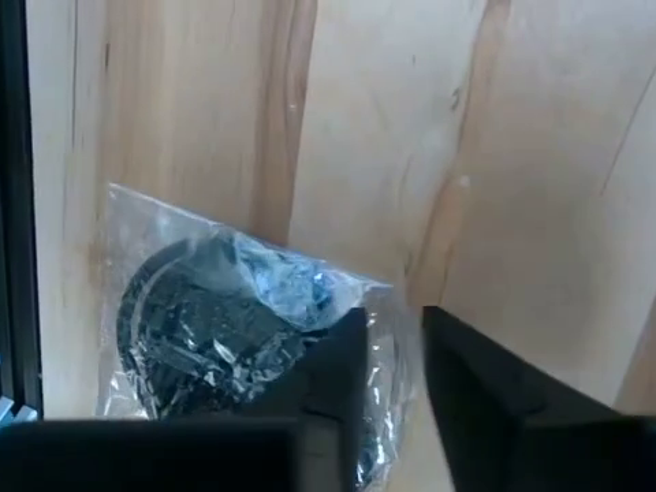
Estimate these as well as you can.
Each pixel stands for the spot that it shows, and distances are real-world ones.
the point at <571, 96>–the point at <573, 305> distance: 0.04 m
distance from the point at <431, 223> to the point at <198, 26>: 0.07 m
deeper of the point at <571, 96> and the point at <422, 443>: The point at <422, 443>
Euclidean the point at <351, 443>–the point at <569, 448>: 0.04 m
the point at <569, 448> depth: 0.04 m
